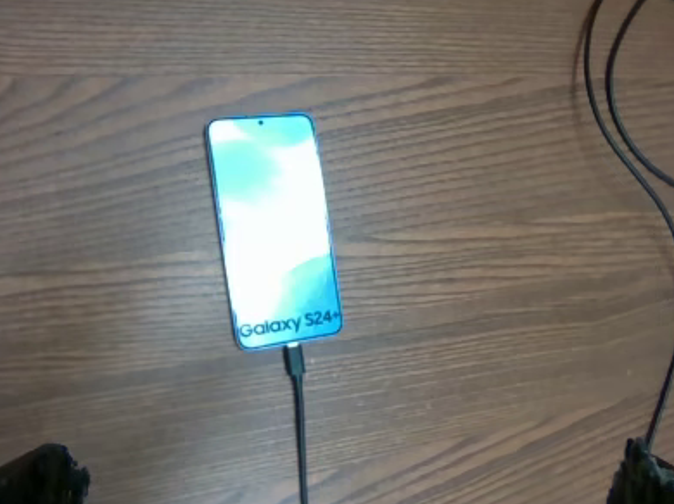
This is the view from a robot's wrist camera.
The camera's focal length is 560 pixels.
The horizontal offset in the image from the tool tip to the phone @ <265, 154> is 0.059 m left.
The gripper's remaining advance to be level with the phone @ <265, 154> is 0.312 m.
